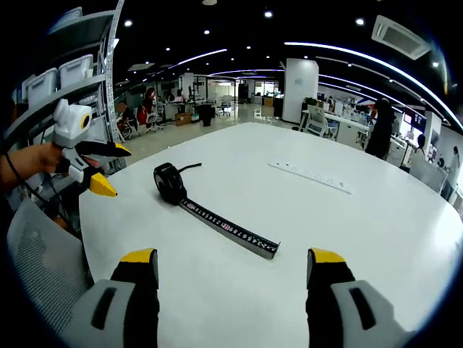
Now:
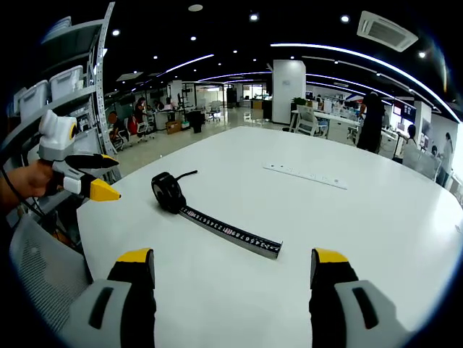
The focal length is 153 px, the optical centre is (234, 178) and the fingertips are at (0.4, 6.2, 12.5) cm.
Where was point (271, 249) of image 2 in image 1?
[268, 249]
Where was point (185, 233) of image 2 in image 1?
[184, 225]
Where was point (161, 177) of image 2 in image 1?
[163, 168]
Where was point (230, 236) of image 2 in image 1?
[228, 232]
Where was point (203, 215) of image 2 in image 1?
[202, 209]
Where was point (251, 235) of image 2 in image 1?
[248, 232]
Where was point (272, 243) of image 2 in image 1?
[269, 243]
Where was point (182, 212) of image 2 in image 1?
[182, 204]
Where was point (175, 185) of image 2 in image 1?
[177, 176]
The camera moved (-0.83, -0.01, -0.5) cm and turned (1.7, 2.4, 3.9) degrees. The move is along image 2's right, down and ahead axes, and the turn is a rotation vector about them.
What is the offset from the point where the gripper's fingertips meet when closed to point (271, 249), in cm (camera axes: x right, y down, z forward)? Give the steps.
Match in image 1: (268, 249)
Lens distortion: small
Without the rotation = (268, 249) rotated by (-1.7, -2.4, -3.9) degrees = (267, 252)
Parallax in x = 267 - 271 = -4 px, too small to triangulate
Depth by eye ~ 23.1 cm
Right of the camera ~ 6.2 cm
Down from the camera ~ 11.7 cm
From the fingertips = (right, down, depth) - fingertips = (6.2, 11.7, 23.1) - (0.4, 6.2, 12.5) = (5.8, 5.5, 10.6) cm
Between the fingers? no
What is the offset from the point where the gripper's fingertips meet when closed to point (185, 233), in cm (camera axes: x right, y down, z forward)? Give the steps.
Match in image 1: (184, 225)
Lens distortion: small
Without the rotation = (184, 225) rotated by (-1.7, -2.4, -3.9) degrees = (180, 234)
Parallax in x = 180 - 185 = -5 px, too small to triangulate
Depth by eye ~ 28.4 cm
Right of the camera ~ -9.8 cm
Down from the camera ~ 10.9 cm
From the fingertips = (right, down, depth) - fingertips = (-9.8, 10.9, 28.4) - (0.4, 6.2, 12.5) = (-10.2, 4.7, 15.9) cm
Between the fingers? no
